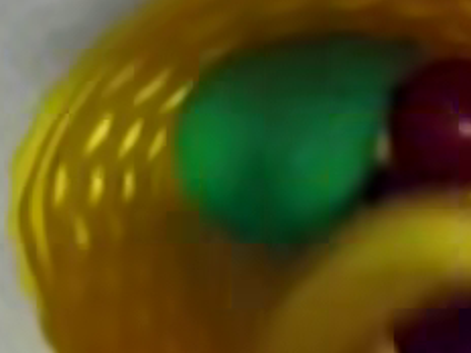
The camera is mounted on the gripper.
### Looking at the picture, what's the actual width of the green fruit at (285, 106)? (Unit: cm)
6.1 cm

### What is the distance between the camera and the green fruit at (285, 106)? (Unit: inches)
9.6 in

